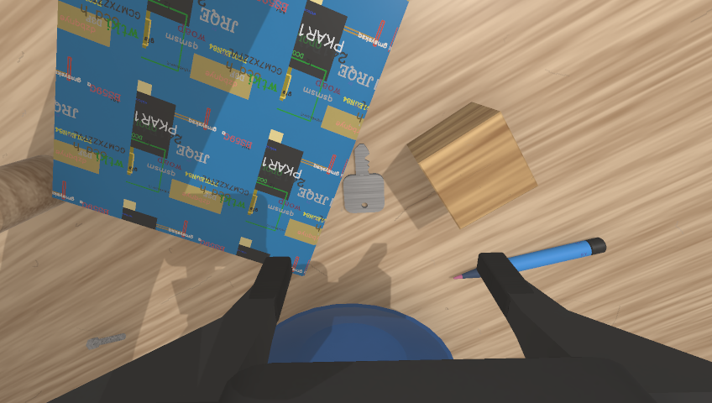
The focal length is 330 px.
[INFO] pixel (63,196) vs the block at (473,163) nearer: the block at (473,163)
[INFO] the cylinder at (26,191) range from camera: 18.0 cm
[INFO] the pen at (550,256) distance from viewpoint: 22.0 cm
